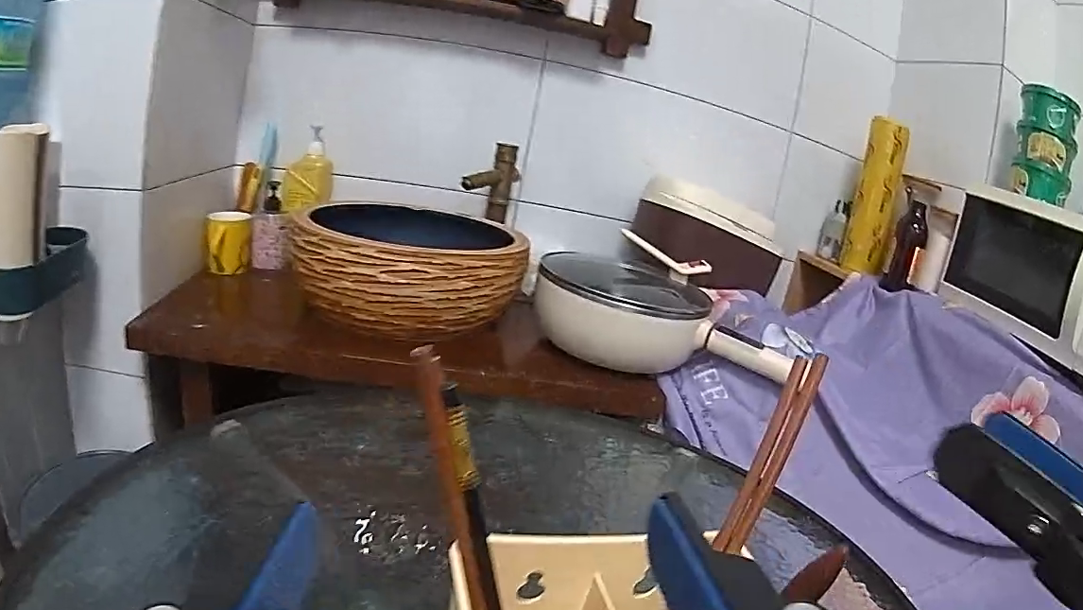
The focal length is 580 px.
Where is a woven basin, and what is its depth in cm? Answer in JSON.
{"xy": [411, 263], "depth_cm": 75.5}
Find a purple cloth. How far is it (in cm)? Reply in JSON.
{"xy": [910, 396], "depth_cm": 78.0}
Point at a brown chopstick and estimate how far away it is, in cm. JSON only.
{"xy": [444, 461], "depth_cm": 21.7}
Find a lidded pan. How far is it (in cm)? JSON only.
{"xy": [618, 309], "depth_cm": 78.6}
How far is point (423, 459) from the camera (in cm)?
57.2
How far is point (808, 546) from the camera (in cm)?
51.3
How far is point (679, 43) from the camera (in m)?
1.056
